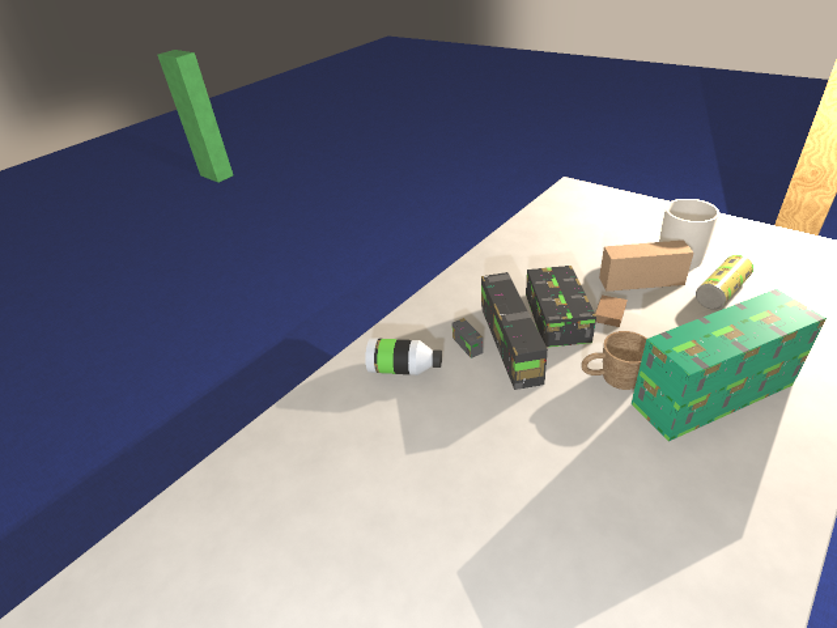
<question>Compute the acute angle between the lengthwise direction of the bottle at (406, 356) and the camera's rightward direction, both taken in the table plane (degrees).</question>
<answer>9°</answer>
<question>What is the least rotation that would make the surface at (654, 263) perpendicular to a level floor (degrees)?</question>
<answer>0°</answer>
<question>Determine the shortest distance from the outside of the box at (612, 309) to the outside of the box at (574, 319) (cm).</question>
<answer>1.9 cm</answer>
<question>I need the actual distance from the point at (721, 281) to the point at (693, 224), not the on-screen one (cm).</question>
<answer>12.9 cm</answer>
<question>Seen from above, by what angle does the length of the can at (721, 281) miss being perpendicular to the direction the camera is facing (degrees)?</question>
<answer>44°</answer>
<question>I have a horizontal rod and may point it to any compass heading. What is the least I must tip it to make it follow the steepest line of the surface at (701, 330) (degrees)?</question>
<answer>0°</answer>
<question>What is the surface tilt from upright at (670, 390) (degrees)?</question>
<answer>0°</answer>
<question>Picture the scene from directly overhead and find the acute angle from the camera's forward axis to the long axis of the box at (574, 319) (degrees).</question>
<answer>1°</answer>
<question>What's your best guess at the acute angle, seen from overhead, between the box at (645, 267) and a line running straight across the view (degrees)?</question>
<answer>1°</answer>
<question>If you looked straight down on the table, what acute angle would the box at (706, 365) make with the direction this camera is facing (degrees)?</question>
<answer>71°</answer>
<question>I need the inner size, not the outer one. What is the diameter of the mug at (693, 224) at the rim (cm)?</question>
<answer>9.0 cm</answer>
